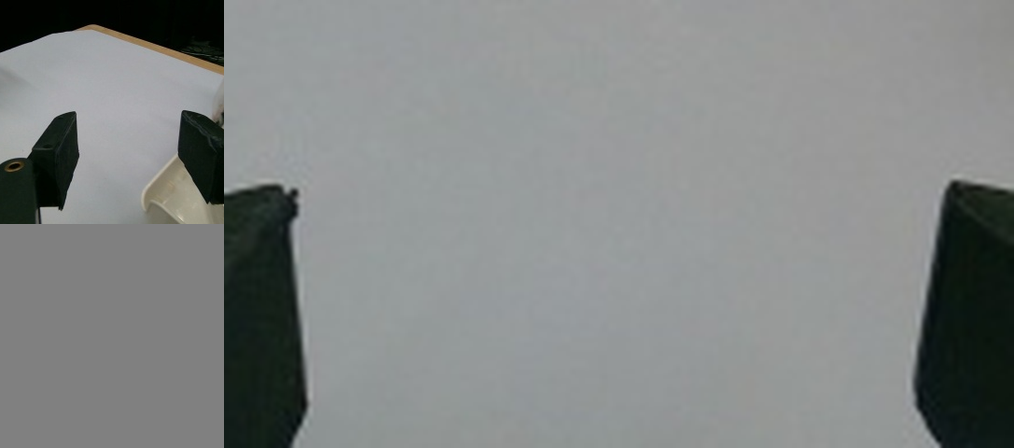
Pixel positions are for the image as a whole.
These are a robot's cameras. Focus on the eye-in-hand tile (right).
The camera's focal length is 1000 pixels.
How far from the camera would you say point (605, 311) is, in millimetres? 226 mm.
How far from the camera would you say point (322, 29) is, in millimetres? 290 mm.
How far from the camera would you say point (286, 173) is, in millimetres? 245 mm.
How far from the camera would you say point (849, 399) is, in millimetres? 217 mm.
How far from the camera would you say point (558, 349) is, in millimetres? 216 mm.
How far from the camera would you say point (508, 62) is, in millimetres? 290 mm.
